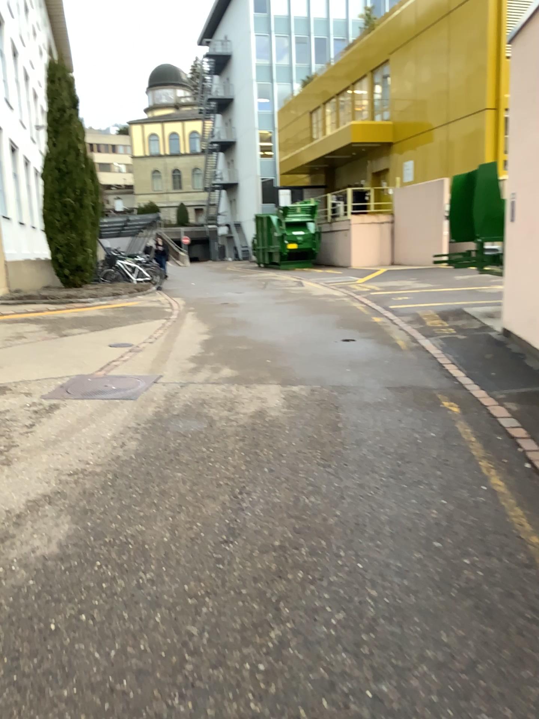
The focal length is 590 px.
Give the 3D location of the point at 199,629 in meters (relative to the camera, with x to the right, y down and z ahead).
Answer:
(-0.25, 0.99, 2.10)

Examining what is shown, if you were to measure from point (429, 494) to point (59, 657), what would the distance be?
1965 millimetres

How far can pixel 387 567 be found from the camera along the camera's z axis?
248 centimetres

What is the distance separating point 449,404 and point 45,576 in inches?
127

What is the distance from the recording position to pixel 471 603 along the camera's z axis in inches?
88.4

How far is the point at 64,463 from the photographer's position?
359cm

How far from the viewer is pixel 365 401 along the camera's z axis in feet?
15.5

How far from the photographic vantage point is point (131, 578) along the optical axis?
241 centimetres

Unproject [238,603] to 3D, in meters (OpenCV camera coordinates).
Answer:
(-0.11, 0.96, 2.25)

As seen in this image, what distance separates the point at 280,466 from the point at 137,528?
1010 mm

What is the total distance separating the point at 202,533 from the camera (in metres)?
2.75

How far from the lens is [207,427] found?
4195mm

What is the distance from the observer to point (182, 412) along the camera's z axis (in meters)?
4.50

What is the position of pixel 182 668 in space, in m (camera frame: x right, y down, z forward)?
(-0.28, 1.03, 1.92)

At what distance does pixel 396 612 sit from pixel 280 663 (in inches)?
19.8

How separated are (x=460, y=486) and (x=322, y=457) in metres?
0.83

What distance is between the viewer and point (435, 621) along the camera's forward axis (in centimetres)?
215

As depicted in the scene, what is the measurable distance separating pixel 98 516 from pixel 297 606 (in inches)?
46.8
